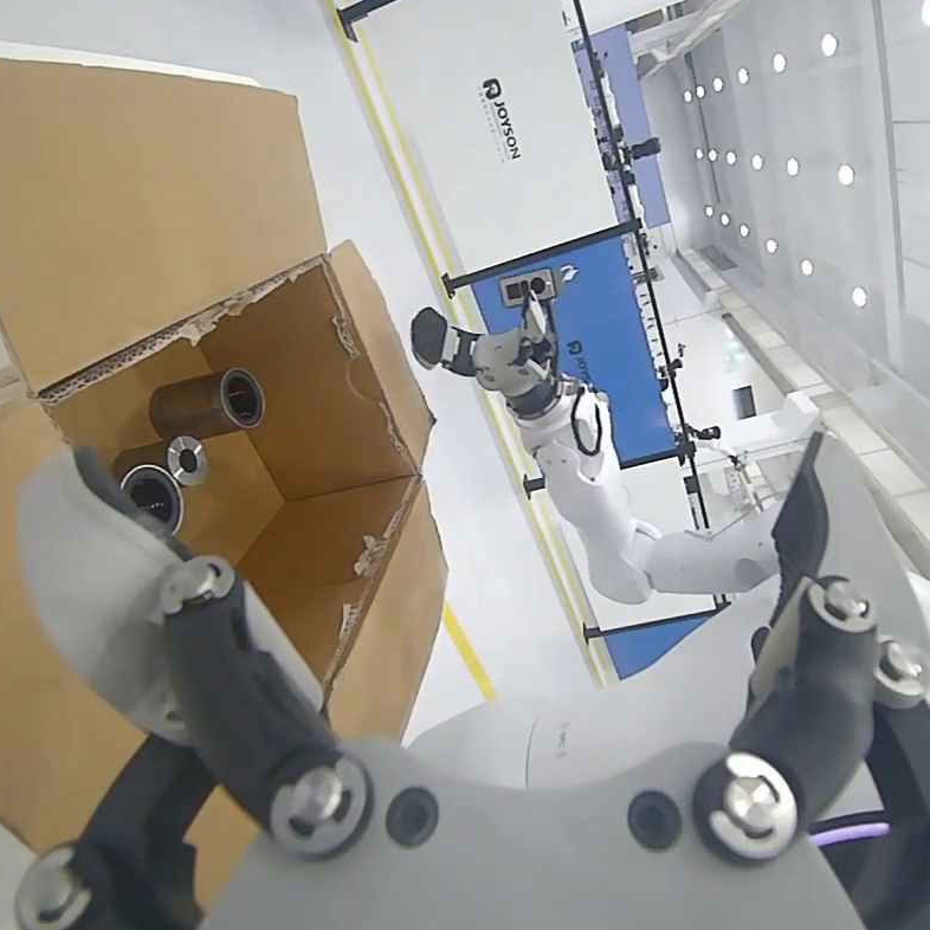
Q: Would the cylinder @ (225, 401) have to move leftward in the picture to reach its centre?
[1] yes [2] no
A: 2
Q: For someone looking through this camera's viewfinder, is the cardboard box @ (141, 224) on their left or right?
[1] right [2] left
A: 2
